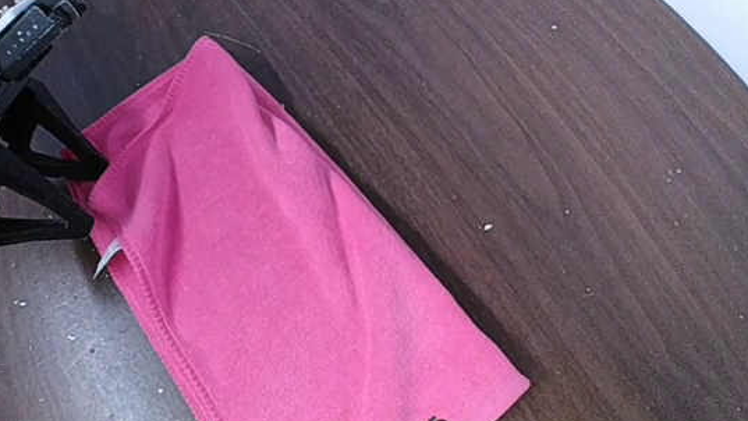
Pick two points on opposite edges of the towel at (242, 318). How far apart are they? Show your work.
Real size ≈ 14.6 cm
Edges: (173, 380), (370, 205)
Size in pixels = √((370 − 173)² + (380 − 205)²) = 264 px
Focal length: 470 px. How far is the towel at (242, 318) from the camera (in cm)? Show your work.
Distance from the camera = focal length × real size ÷ size in pixels = 470 × 14.6 ÷ 264 = 26.0 cm
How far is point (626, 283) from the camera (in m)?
0.237
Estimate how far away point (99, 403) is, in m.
0.247
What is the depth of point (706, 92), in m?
0.280
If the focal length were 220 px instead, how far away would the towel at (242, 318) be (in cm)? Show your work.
Distance from the camera = focal length × real size ÷ size in pixels = 220 × 14.6 ÷ 264 = 12.2 cm
